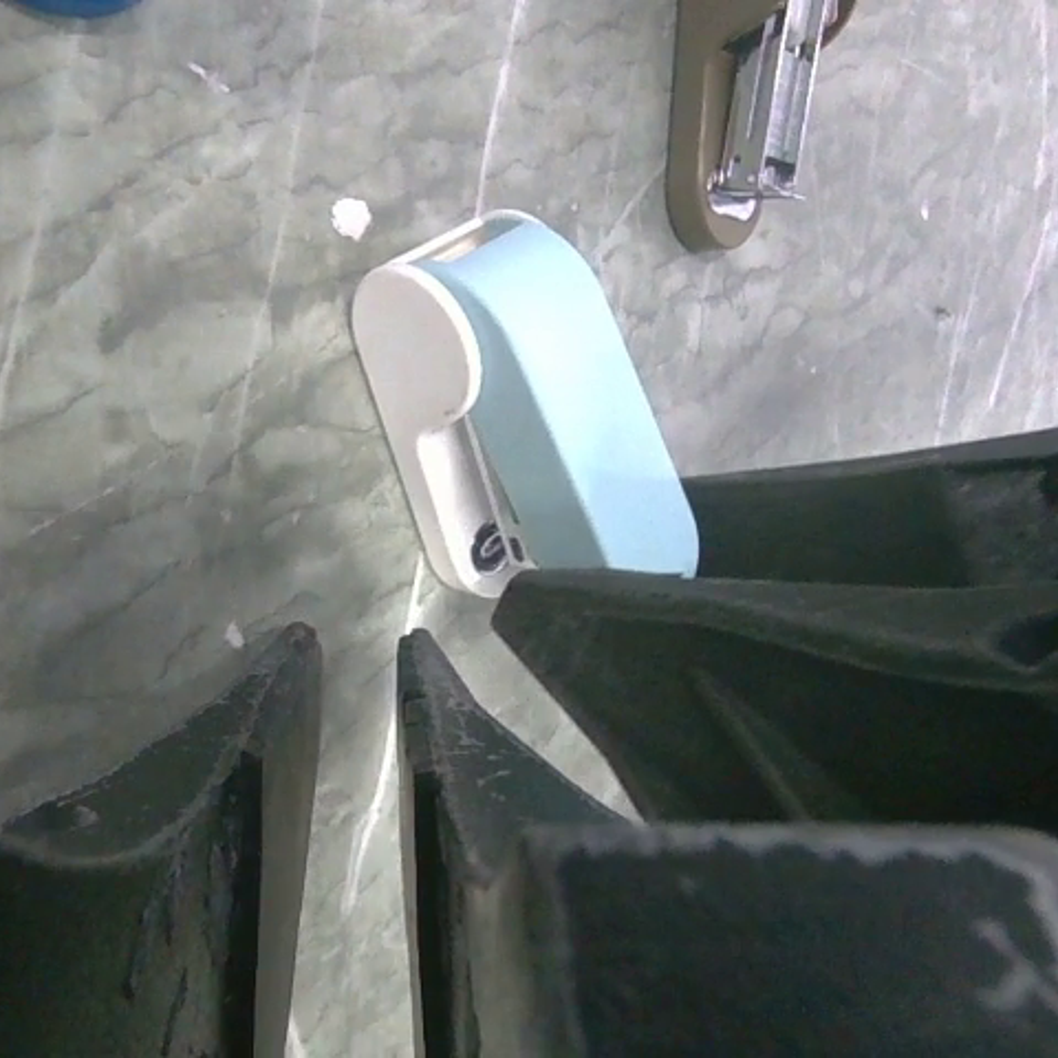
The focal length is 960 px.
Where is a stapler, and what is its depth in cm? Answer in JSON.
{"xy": [536, 468], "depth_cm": 14.3}
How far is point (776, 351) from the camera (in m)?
0.243
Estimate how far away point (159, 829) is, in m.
0.073
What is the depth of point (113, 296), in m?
0.128
